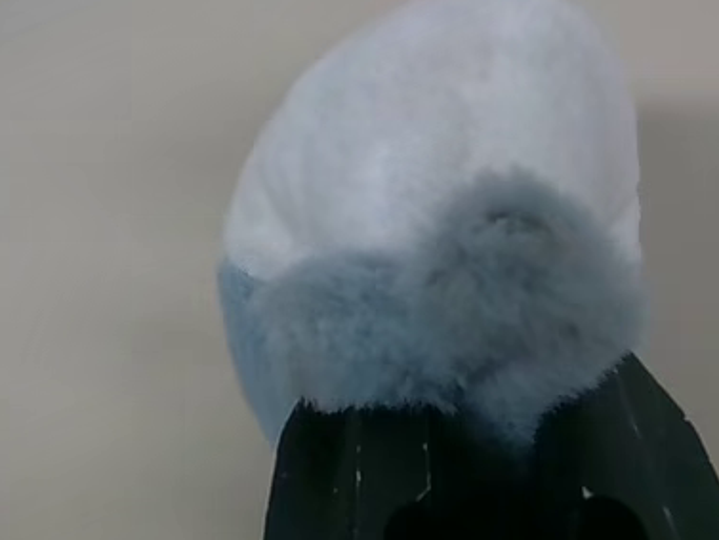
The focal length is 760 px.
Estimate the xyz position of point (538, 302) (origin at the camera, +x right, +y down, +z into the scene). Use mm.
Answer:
(15, 3, 63)

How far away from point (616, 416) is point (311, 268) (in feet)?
0.09

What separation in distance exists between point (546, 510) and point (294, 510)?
0.02 m

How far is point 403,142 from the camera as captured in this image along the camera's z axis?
0.07 m

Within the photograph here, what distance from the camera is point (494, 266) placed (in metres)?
0.06

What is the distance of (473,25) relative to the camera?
8.5 cm

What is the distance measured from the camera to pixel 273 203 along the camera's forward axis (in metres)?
0.08

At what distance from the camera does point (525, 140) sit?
70 millimetres

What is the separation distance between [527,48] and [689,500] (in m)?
0.05

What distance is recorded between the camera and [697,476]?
61mm

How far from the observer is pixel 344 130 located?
7.9cm

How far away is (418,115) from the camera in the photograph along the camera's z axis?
7.5cm

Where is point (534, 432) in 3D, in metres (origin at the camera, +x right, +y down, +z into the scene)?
(0.015, 0.014, 0.066)

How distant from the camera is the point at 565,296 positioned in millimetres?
63

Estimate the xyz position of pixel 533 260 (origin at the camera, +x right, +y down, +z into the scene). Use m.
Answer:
(0.014, -0.001, 0.063)
